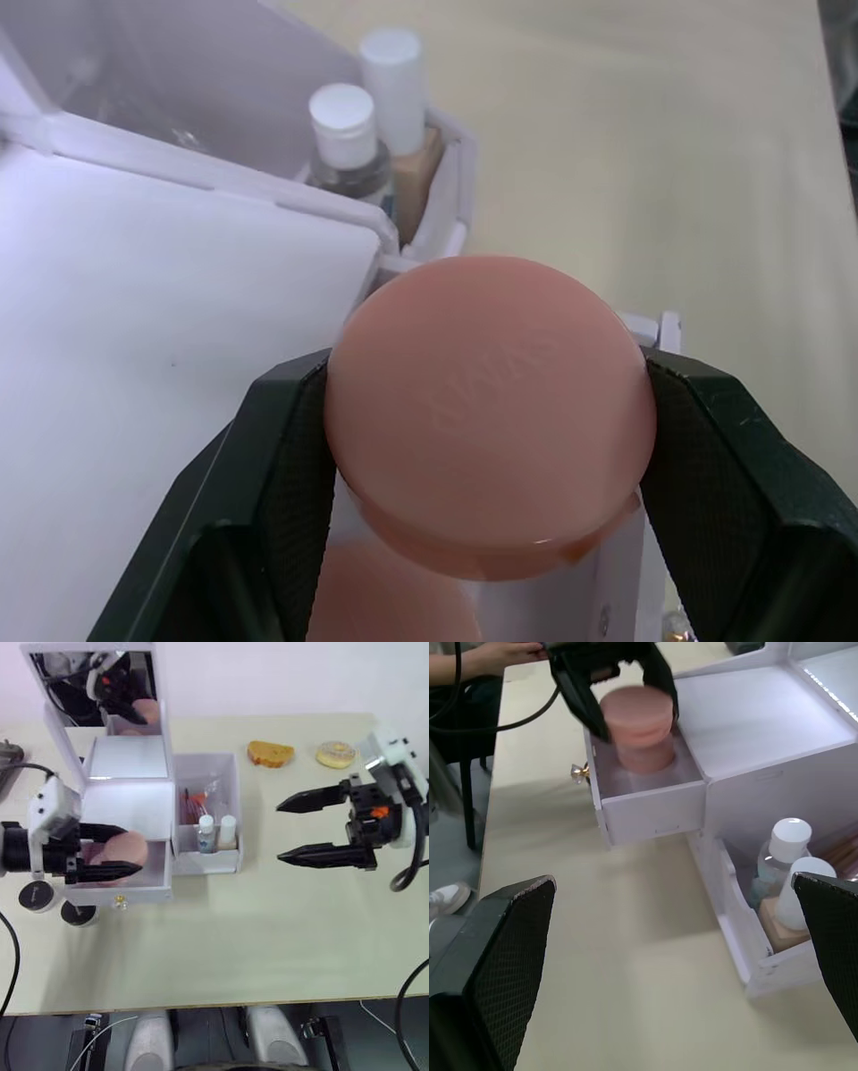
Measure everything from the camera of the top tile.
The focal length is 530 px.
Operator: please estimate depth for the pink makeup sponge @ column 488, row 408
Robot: Somewhere near 7.7 cm.
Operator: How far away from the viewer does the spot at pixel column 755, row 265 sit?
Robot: Roughly 29.3 cm.
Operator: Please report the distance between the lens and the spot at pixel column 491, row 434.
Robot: The camera is 7.5 cm from the spot at pixel column 491, row 434.
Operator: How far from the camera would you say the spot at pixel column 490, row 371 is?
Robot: 8.1 cm.
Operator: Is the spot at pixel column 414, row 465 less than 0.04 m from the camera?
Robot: No.
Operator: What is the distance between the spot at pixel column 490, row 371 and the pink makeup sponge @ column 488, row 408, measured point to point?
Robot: Roughly 0.6 cm.
